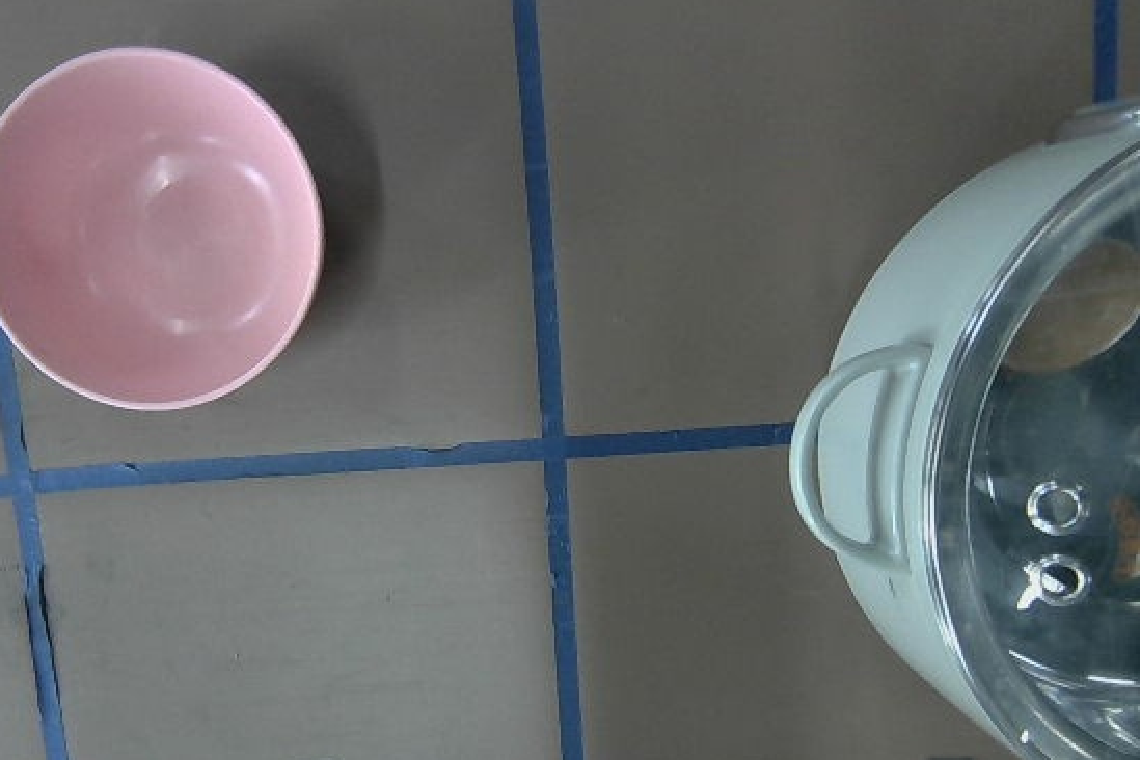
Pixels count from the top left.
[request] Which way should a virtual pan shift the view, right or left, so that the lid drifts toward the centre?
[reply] right
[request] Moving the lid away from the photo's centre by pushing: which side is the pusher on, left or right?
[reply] left
